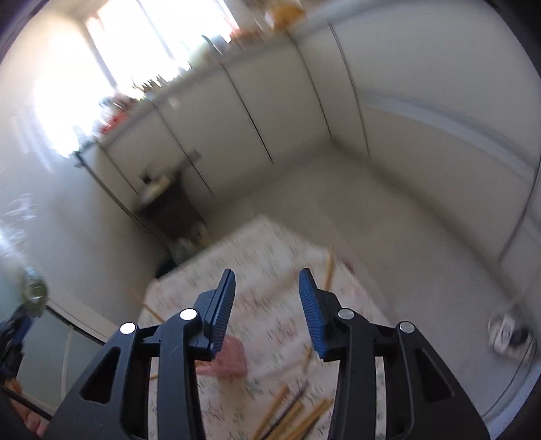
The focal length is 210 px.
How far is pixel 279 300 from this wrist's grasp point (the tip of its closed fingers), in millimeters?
291

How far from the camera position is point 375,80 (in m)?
0.513

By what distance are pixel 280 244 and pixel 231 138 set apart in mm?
795

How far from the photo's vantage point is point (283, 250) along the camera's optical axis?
0.477 metres

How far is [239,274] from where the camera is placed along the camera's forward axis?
479 millimetres

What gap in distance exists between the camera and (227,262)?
52.2 centimetres

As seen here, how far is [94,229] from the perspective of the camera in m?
0.664

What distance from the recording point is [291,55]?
0.835 m

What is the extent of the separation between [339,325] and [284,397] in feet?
0.989

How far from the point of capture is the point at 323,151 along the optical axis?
4.067 feet

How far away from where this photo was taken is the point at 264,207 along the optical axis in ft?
3.706

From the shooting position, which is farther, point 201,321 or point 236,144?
point 236,144

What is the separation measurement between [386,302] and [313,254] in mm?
313

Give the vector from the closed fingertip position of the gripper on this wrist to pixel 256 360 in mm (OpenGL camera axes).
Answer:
(-19, -213, -192)

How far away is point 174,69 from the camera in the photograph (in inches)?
45.61

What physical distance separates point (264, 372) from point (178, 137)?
3.609ft

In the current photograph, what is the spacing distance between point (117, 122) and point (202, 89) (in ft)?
1.860

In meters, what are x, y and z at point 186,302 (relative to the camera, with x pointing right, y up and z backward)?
(-0.207, -0.201, -0.481)

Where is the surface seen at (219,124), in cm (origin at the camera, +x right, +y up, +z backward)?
(-24.8, 52.9, -99.8)

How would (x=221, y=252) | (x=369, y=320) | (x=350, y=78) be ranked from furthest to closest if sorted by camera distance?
(x=350, y=78) > (x=221, y=252) > (x=369, y=320)

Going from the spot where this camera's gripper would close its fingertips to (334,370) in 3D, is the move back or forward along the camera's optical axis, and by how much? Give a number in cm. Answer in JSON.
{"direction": "forward", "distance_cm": 12.7}

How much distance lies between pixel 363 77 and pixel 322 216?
24.05 inches

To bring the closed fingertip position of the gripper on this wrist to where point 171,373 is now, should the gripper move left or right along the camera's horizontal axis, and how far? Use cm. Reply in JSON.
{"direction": "left", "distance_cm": 2.9}

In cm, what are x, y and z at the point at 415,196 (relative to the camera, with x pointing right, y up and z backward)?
(61.5, 11.5, -69.9)

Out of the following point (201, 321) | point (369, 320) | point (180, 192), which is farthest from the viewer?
point (180, 192)

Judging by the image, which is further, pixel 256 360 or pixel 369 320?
pixel 256 360
